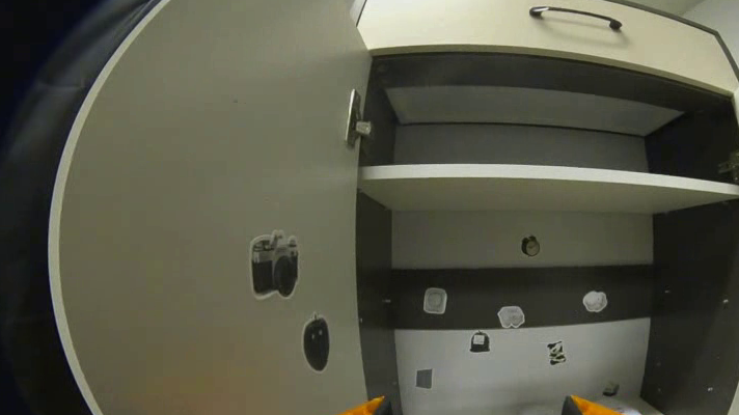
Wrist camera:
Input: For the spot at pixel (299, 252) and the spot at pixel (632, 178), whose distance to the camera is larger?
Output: The spot at pixel (632, 178) is more distant.
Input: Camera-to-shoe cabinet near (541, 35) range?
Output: The shoe cabinet near (541, 35) sits about 0.290 m away.
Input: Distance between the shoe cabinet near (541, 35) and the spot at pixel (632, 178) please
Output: Estimated: 0.212 m.
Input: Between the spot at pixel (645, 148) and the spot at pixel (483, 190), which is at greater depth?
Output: It's the spot at pixel (645, 148).
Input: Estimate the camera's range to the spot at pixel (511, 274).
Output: 0.519 m or so.
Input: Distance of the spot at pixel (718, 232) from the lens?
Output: Roughly 0.277 m from the viewpoint.
